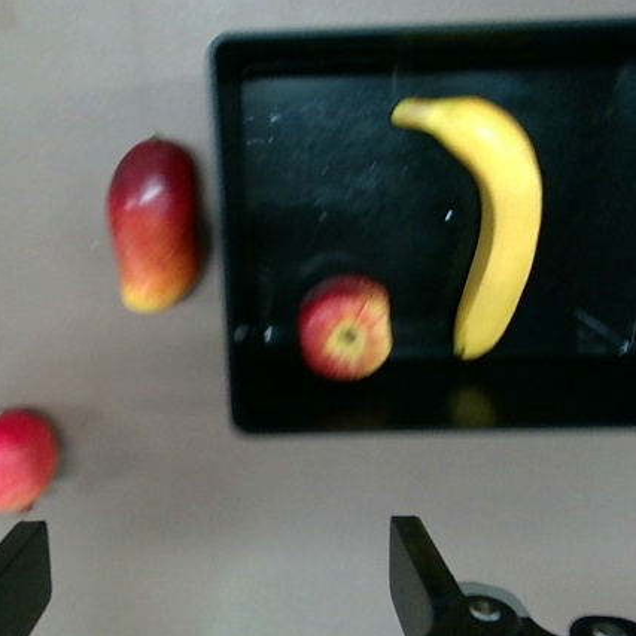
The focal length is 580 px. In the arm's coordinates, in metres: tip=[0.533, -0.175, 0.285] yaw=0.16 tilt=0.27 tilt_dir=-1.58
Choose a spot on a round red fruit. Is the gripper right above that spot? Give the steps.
Round red fruit: pixel (3, 460)
Going straight down, the gripper lands at: (262, 260)
Offset right in the picture ≈ -0.195 m
Offset up in the picture ≈ -0.138 m
Picture right, in the arm's axes = (cos(yaw), sin(yaw)) = (cos(0.16), sin(0.16)) = (0.987, 0.159)
Picture up, in the arm's axes = (-sin(yaw), cos(yaw)) = (-0.159, 0.987)
Move = offset right × picture right + offset up × picture up = -0.195 × (0.987, 0.159) + (-0.138) × (-0.159, 0.987) = (-0.171, -0.167) m
New position = tip + move = (0.533, -0.175) + (-0.171, -0.167) = (0.362, -0.342) m
Distance to move = √((-0.171)² + (-0.167)²) = 0.239 m
Lined up (within 0.02 m)? 0.239 ≥ 0.02, so no
